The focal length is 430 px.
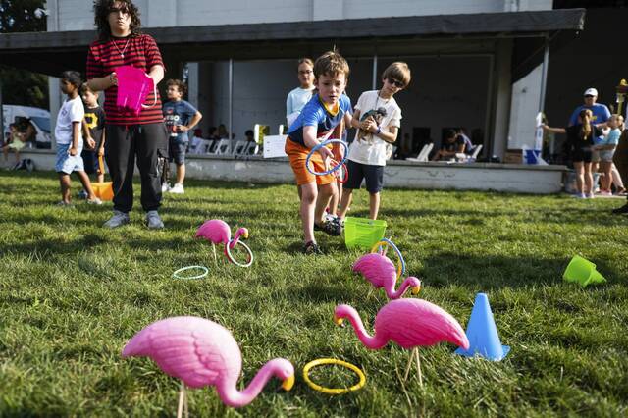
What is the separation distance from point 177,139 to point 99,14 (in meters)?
3.11

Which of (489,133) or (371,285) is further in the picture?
(489,133)

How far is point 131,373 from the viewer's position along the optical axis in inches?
67.0

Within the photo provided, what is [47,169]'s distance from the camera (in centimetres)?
1167

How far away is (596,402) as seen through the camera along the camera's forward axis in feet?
5.14

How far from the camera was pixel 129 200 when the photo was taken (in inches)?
172

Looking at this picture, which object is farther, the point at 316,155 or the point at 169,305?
the point at 316,155

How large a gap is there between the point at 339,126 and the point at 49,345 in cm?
290

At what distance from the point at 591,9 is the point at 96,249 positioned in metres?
23.9

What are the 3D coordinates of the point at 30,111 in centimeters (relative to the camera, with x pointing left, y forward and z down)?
(1417, 2177, -489)

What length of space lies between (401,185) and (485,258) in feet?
19.8

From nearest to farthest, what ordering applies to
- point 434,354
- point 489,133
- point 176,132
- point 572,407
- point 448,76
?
point 572,407 → point 434,354 → point 176,132 → point 489,133 → point 448,76

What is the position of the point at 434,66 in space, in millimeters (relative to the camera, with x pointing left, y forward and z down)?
(-5317, 19234, -6315)

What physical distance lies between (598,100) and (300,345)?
22.4 m

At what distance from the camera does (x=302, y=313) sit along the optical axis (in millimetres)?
2275

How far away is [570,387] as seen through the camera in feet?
5.48

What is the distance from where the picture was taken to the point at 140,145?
13.7 ft

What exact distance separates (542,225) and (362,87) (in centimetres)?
1486

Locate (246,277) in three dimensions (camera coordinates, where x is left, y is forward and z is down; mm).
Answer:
(434, 2807, 440)

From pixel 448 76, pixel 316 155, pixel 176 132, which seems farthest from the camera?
pixel 448 76

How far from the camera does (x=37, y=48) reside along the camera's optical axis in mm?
11125

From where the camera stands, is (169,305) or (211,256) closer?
(169,305)

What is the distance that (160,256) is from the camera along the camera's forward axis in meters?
3.27
